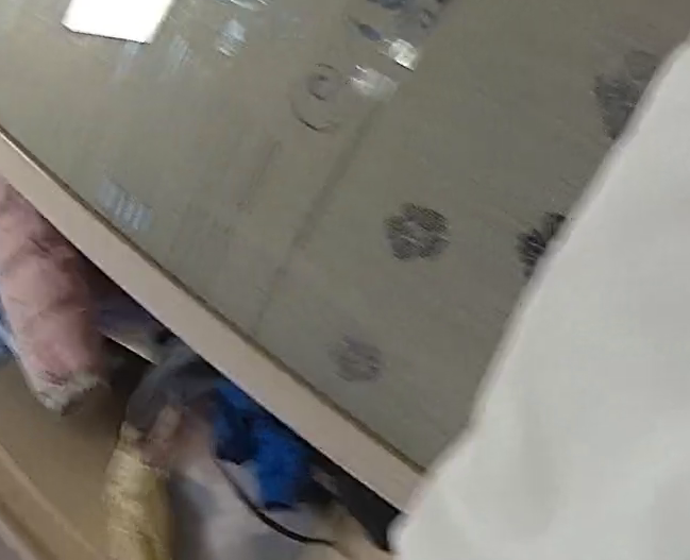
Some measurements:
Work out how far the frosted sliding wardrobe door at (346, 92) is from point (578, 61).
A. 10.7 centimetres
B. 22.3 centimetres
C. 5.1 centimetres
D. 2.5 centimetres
B.
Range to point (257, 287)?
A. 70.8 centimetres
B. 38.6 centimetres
A.
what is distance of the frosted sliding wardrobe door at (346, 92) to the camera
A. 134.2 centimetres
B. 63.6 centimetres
B.
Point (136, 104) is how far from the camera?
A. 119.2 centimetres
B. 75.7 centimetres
B.
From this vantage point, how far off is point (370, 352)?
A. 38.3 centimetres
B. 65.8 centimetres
B.
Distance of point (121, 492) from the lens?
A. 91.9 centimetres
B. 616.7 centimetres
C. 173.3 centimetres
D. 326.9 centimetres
A.
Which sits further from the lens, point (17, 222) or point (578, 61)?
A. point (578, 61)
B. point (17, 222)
B.
